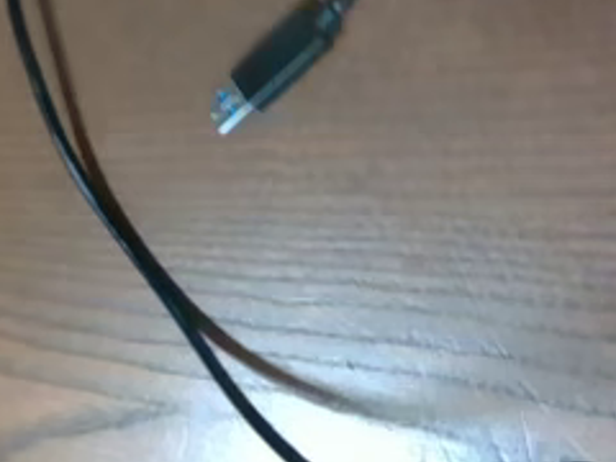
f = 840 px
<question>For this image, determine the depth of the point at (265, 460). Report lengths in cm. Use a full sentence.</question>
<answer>The estimated depth of the point at (265, 460) from the camera is 26.0cm.</answer>
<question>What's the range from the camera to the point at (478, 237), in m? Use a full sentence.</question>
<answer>The point at (478, 237) sits 0.238m from the camera.</answer>
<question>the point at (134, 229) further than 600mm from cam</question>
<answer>No.</answer>
